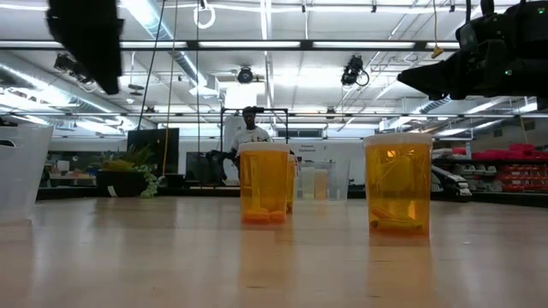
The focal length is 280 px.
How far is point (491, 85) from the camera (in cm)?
34.0
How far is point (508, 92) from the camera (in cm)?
39.8
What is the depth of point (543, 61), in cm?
38.8
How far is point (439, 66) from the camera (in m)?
0.404
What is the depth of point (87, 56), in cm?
24.0
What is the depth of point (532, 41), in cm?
39.6
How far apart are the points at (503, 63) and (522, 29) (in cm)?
13.1
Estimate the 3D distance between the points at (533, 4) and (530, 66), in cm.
9.2
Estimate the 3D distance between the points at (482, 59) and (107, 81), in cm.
41.6
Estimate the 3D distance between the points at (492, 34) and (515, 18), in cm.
8.1
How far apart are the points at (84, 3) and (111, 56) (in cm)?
3.6
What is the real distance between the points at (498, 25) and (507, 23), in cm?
1.0
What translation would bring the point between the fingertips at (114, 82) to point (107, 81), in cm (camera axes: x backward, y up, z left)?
-1.7, 0.5, 1.5
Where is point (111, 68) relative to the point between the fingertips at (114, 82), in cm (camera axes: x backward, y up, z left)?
2.3, 0.5, -1.1
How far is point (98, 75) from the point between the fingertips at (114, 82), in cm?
2.7
